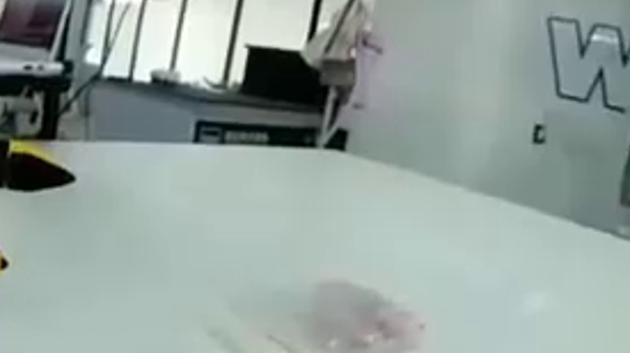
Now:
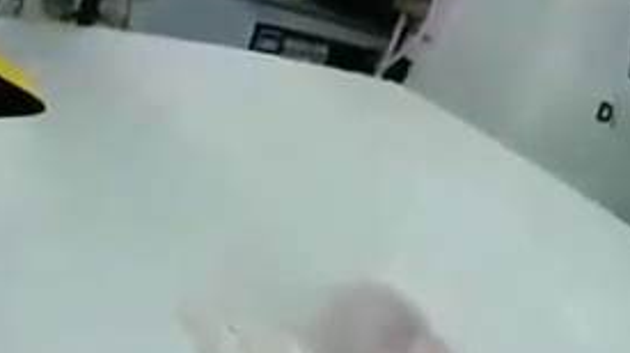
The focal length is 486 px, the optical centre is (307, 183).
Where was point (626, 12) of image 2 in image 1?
[540, 35]
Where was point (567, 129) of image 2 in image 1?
[507, 159]
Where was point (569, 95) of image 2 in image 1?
[502, 126]
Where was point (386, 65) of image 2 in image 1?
[324, 138]
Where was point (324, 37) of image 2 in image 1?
[261, 125]
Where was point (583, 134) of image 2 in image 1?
[523, 159]
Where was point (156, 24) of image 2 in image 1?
[109, 133]
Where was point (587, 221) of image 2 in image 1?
[530, 223]
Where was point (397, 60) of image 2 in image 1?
[334, 132]
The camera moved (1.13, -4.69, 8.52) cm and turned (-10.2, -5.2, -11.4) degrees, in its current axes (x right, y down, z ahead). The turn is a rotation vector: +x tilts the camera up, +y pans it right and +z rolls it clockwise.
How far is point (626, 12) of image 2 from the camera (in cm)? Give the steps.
Match in image 1: (540, 35)
Lens distortion: too large to triangulate
Depth ≈ 228.1 cm
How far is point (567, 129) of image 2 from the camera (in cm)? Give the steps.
Match in image 1: (507, 159)
Lens distortion: too large to triangulate
Depth ≈ 260.2 cm
